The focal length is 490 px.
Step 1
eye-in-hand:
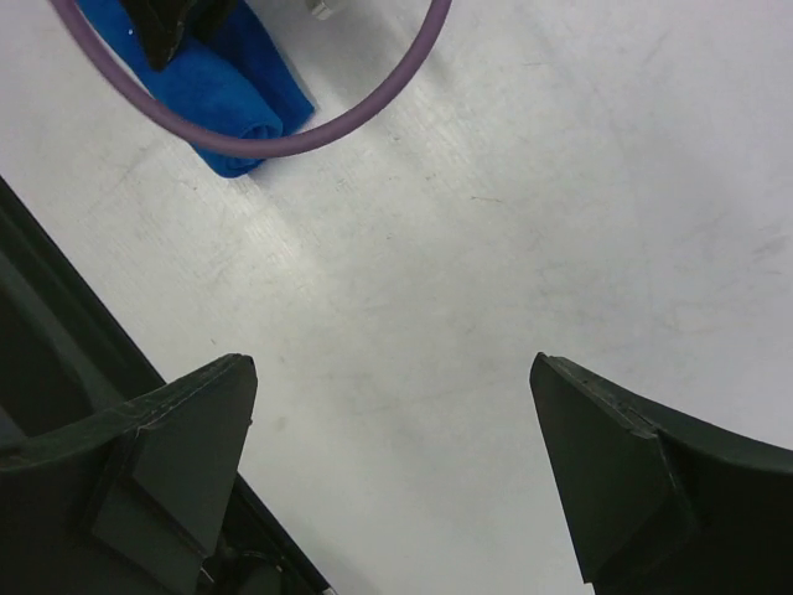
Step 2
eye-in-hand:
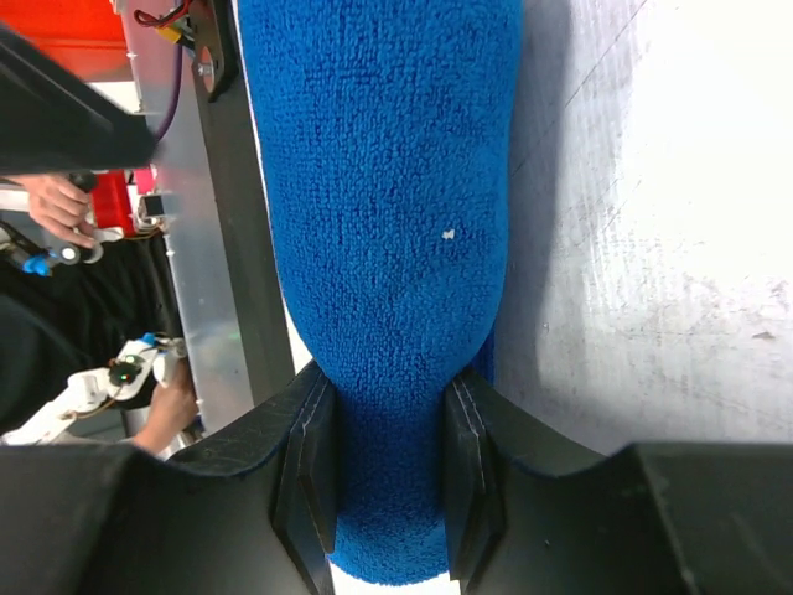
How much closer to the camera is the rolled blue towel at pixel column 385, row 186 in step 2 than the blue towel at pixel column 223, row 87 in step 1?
23 cm.
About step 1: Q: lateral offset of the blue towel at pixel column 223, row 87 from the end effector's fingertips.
11 cm left.
